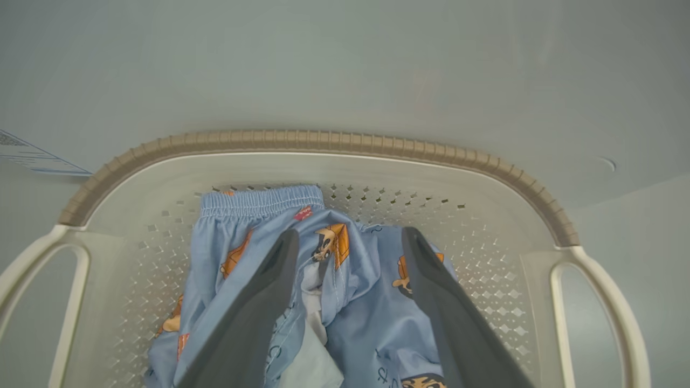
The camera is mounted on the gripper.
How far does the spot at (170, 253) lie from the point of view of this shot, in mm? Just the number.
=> 183
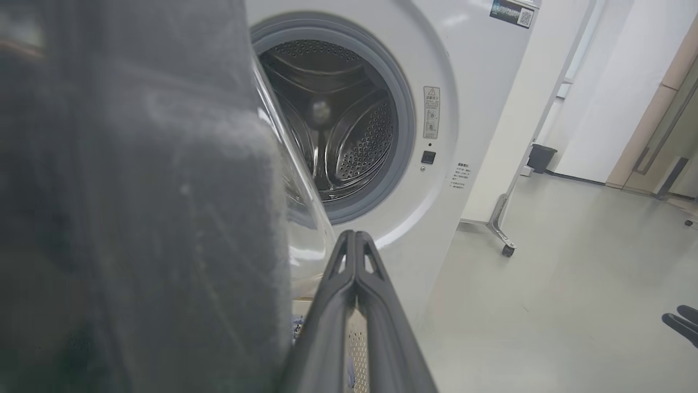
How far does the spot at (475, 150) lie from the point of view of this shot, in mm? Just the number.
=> 438
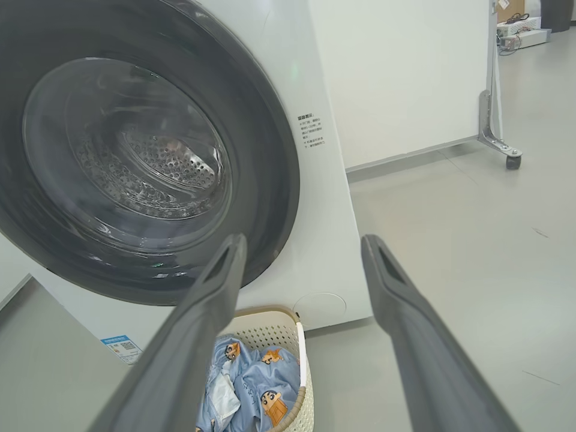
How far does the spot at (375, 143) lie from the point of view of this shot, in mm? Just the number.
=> 1062
